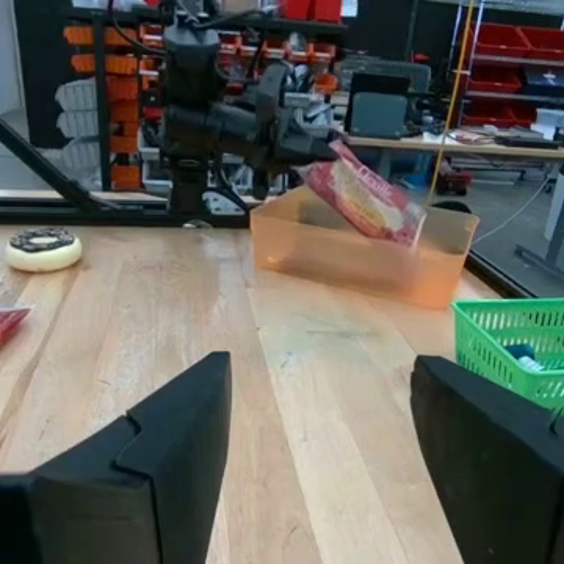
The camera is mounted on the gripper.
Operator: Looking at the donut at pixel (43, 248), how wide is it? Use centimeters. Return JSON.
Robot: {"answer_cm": 8.0}
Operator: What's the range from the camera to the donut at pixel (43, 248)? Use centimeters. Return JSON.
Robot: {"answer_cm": 58.5}
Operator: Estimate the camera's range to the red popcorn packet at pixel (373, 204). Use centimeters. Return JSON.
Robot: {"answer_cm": 57.7}
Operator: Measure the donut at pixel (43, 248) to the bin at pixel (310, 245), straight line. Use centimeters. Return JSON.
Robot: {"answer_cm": 31.1}
